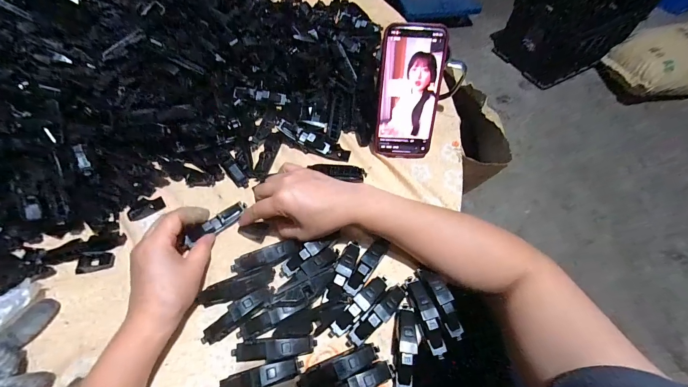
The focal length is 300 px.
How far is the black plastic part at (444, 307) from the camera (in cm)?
32.0
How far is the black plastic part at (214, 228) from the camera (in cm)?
35.4
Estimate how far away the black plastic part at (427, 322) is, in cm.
31.5
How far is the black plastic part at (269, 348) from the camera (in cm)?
29.3
